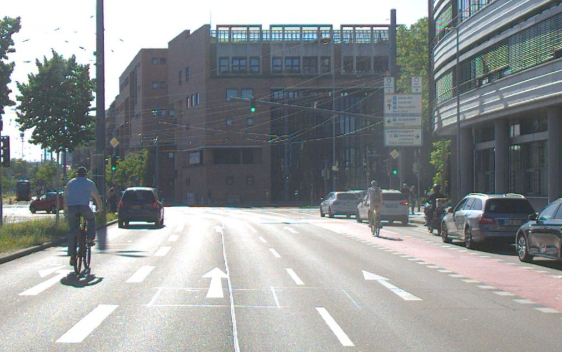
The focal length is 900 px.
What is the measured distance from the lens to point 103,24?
1655 inches

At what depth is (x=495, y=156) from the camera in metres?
42.9

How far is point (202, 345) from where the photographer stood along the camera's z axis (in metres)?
8.92

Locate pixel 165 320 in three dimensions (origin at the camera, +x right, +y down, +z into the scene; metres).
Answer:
(-1.37, 1.63, 10.62)

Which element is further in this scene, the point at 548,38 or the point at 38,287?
the point at 548,38

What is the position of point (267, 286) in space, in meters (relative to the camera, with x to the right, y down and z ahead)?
(-0.23, 1.70, 14.45)

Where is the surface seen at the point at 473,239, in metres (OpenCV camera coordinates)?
(5.36, 1.69, 25.06)

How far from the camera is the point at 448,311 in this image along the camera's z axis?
11742mm

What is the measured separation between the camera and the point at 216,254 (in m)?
21.4

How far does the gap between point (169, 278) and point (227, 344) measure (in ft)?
22.0

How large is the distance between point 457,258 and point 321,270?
5.22 metres

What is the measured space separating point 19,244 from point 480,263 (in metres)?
10.7

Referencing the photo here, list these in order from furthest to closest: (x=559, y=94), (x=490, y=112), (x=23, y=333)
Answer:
(x=490, y=112) > (x=559, y=94) > (x=23, y=333)

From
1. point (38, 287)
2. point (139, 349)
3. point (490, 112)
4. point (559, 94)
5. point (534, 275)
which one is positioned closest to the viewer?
point (139, 349)

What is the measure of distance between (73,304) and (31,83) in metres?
21.6

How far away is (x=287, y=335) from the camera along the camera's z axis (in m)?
9.58

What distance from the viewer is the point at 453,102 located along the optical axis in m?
52.5

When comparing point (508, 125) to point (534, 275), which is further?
point (508, 125)

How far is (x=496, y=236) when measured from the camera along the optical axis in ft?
79.5

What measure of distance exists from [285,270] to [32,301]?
6064 mm

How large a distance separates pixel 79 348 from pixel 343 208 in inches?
1661

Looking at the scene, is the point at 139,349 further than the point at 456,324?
No

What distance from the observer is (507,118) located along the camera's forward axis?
39.4 m
